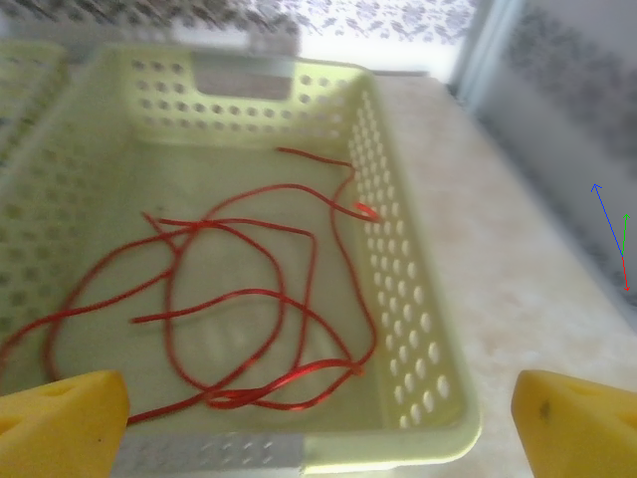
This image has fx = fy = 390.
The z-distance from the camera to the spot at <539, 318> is 274 millimetres.
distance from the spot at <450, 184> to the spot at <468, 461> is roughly 238 millimetres
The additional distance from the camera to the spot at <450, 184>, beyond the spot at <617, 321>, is 85 millimetres.
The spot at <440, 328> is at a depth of 164 millimetres.
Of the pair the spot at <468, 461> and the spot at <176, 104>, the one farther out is the spot at <176, 104>.
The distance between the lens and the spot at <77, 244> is 249 millimetres.
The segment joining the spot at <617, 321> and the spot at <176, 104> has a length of 380 millimetres.
